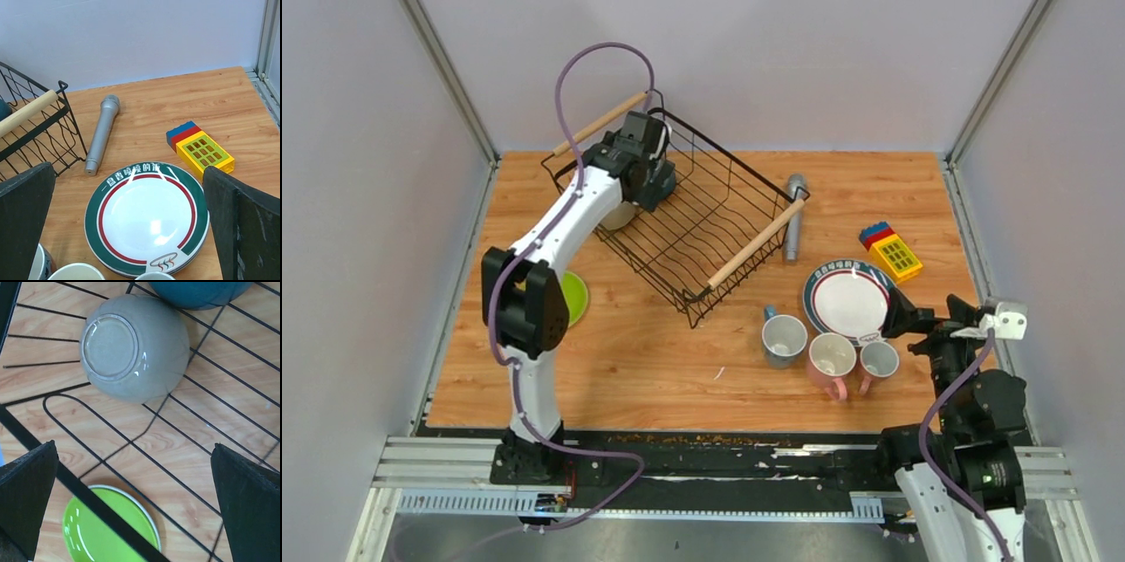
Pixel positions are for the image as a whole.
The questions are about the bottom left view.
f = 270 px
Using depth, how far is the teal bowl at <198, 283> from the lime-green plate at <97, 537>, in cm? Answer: 35.4 centimeters
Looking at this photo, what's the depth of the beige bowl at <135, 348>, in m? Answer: 0.229 meters
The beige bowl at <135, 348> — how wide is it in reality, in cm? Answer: 10.6 centimeters
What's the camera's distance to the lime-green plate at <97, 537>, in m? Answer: 0.393 meters
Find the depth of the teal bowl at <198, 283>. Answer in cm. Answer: 21.2 centimeters
